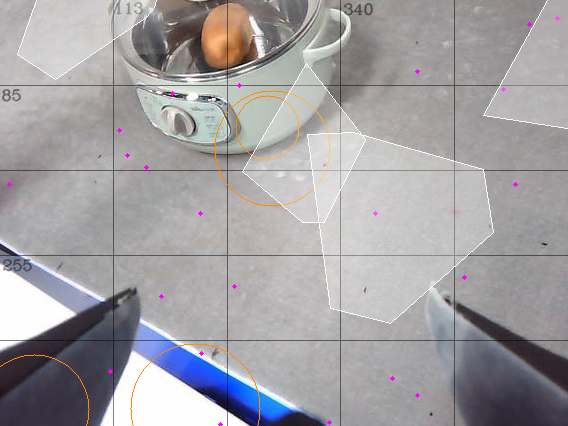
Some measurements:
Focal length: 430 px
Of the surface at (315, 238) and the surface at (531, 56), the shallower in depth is the surface at (315, 238).
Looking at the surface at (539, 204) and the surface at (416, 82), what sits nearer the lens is the surface at (539, 204).
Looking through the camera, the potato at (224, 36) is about 0.517 m away.
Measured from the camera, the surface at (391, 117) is 0.544 m away.
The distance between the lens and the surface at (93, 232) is 0.523 m.
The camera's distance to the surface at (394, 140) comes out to 0.527 m.
